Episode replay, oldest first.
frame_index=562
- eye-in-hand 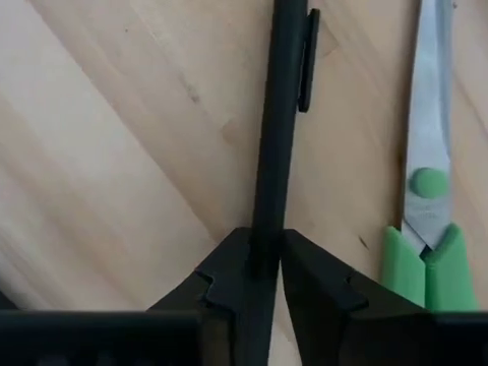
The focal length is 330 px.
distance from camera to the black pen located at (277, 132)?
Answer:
About 3.8in.
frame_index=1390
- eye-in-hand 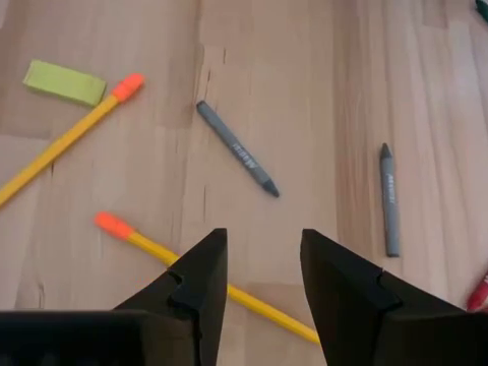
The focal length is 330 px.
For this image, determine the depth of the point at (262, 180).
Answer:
About 9.1in.
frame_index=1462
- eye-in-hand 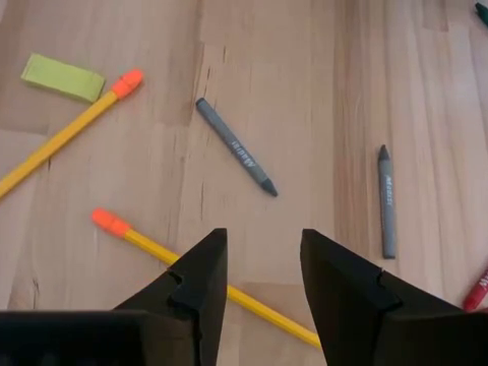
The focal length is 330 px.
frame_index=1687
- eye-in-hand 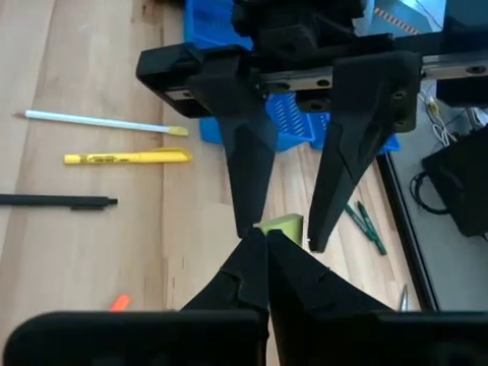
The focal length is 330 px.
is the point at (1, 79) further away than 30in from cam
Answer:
Nope.
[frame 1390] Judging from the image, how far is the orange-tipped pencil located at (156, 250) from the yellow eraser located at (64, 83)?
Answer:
About 5.1in.
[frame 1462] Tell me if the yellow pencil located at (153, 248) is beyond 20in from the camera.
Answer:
Nope.
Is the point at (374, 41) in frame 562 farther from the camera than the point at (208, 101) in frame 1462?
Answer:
Nope.
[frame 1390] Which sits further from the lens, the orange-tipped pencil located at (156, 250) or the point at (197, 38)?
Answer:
The point at (197, 38).
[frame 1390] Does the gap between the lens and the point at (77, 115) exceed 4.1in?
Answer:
Yep.
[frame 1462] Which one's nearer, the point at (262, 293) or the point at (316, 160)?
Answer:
The point at (262, 293).
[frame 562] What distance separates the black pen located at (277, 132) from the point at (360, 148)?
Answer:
About 1.2in.
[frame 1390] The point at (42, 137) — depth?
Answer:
About 8.5in.
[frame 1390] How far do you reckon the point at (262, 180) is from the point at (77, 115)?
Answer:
About 5.3in.
